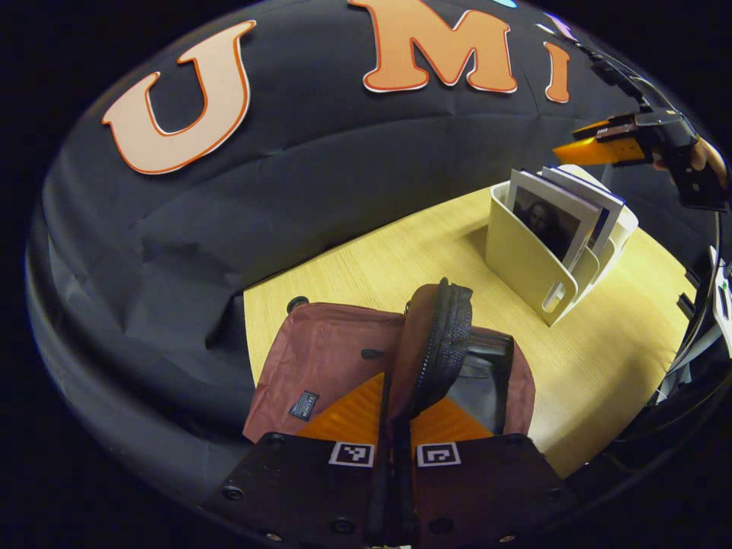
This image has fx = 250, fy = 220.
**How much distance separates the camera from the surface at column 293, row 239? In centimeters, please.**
It's about 53.0 cm away.

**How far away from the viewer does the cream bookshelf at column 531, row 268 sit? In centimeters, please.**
35.3 cm from the camera.

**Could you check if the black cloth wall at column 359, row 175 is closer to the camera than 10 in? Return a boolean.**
False

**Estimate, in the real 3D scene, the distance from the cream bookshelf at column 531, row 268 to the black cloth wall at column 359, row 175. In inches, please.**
My estimate is 14.9 in.

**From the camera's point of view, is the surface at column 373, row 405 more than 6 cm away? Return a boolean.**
True

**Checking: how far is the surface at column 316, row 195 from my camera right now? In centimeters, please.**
Roughly 45.5 cm.

